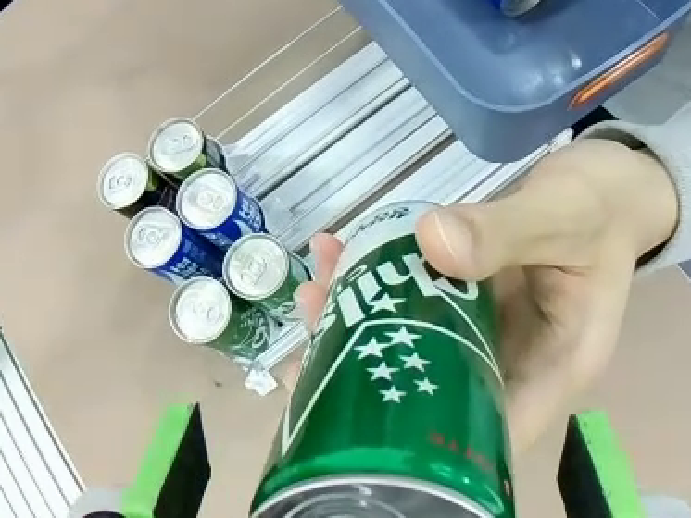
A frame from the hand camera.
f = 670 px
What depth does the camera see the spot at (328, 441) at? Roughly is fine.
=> 4 in.
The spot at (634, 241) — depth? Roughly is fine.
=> 9 in.
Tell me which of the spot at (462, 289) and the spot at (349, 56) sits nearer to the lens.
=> The spot at (462, 289).
